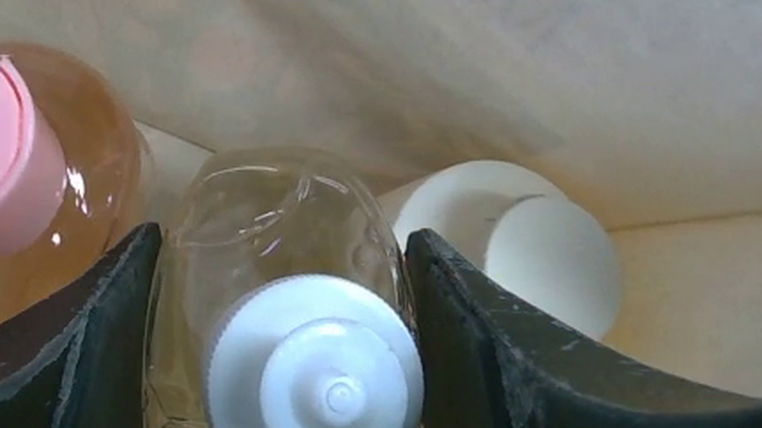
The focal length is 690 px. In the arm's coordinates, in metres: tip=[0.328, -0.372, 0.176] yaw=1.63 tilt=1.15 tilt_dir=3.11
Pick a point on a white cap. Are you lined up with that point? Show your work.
White cap: pixel (312, 386)
Spot straight below the gripper: (289, 247)
Offset right in the image ≈ -0.006 m, ignoring height (the point only appears right of the landing spot because of the viewpoint)
Offset up in the image ≈ -0.026 m
Image right, in the arm's axes = (cos(yaw), sin(yaw)) = (cos(1.63), sin(1.63)) = (-0.059, 0.998)
Image up, in the arm's axes = (-sin(yaw), cos(yaw)) = (-0.998, -0.059)
Move = offset right × image right + offset up × image up = -0.006 × (-0.059, 0.998) + (-0.026) × (-0.998, -0.059) = (0.026, -0.004) m
Target = tip + move = (0.328, -0.372) + (0.026, -0.004) = (0.354, -0.376) m
Distance to move = √(0.026² + (-0.004)²) = 0.026 m
Lined up (within 0.02 m)? 0.026 ≥ 0.02, so no
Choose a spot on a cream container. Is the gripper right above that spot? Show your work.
Cream container: pixel (515, 250)
Spot straight below the gripper: (289, 247)
Offset right in the image ≈ 0.058 m
Offset up in the image ≈ 0.003 m
Image right, in the arm's axes = (cos(yaw), sin(yaw)) = (cos(1.63), sin(1.63)) = (-0.059, 0.998)
Image up, in the arm's axes = (-sin(yaw), cos(yaw)) = (-0.998, -0.059)
Move = offset right × image right + offset up × image up = 0.058 × (-0.059, 0.998) + 0.003 × (-0.998, -0.059) = (-0.006, 0.058) m
Target = tip + move = (0.328, -0.372) + (-0.006, 0.058) = (0.322, -0.314) m
Distance to move = √((-0.006)² + 0.058²) = 0.058 m
Lined up (within 0.02 m)? 0.058 ≥ 0.02, so no
